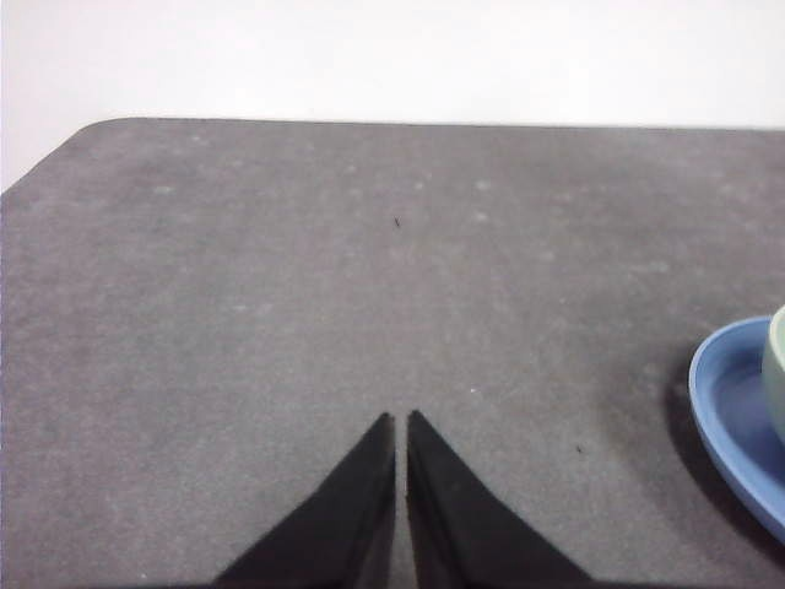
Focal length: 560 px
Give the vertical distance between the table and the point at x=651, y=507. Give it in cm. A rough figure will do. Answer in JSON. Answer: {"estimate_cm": 0}
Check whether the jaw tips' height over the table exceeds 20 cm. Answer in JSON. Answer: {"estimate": false}
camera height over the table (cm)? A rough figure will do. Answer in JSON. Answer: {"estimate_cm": 21}
